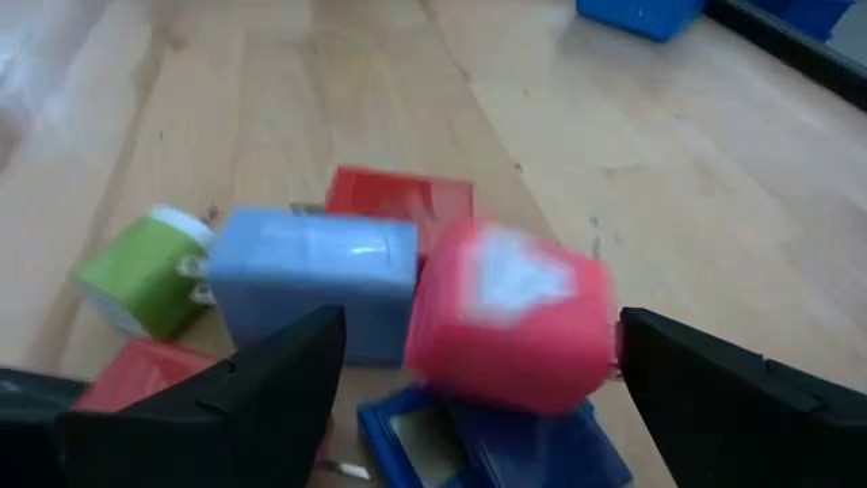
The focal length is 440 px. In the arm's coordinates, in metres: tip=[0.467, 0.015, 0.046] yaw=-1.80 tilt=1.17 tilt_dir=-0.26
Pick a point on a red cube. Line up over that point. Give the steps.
Red cube: pixel (508, 332)
Where the gripper would land: (477, 321)
Gap right in the image ≈ 0.003 m
Gap up in the image ≈ -0.015 m
Image right, in the arm's axes = (cos(yaw), sin(yaw)) = (cos(-1.80), sin(-1.80)) = (-0.227, -0.974)
Image up, in the arm's axes = (-sin(yaw), cos(yaw)) = (0.974, -0.227)
Move = gap right · image right + gap up · image up = 0.003 · (-0.227, -0.974) + (-0.015) · (0.974, -0.227) = (-0.015, 0.000) m
Target = tip + move = (0.467, 0.015) + (-0.015, 0.000) = (0.452, 0.015) m
Distance to move = √((-0.015)² + 0.000²) = 0.015 m
Lined up before the move (within 0.02 m)? 0.015 < 0.02, so yes
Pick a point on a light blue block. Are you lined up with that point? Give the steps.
Light blue block: pixel (314, 277)
Where the gripper would land: (477, 321)
Gap right in the image ≈ -0.042 m
Gap up in the image ≈ 0.013 m
Image right, in the arm's axes = (cos(yaw), sin(yaw)) = (cos(-1.80), sin(-1.80)) = (-0.227, -0.974)
Image up, in the arm's axes = (-sin(yaw), cos(yaw)) = (0.974, -0.227)
Move = gap right · image right + gap up · image up = -0.042 · (-0.227, -0.974) + 0.013 · (0.974, -0.227) = (0.022, 0.038) m
Target = tip + move = (0.467, 0.015) + (0.022, 0.038) = (0.489, 0.053) m
Distance to move = √(0.022² + 0.038²) = 0.044 m
Lined up (within 0.02 m)? 0.044 ≥ 0.02, so no
